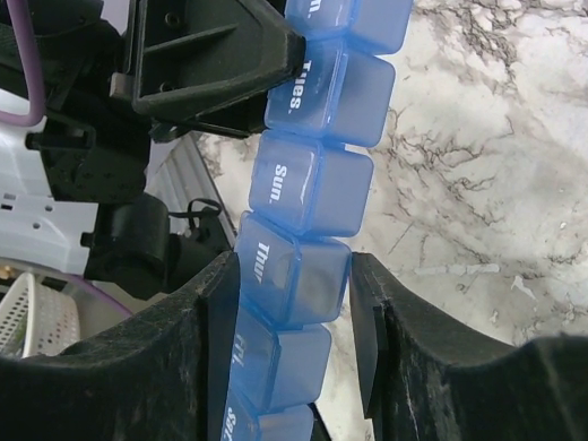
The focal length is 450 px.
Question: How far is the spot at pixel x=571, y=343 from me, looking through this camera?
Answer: about 35 mm

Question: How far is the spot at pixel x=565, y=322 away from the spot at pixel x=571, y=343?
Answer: about 252 mm

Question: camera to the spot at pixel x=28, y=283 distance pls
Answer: about 696 mm

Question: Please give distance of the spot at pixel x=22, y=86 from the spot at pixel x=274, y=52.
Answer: about 194 mm

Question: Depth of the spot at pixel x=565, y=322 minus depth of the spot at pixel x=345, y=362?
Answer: about -99 mm

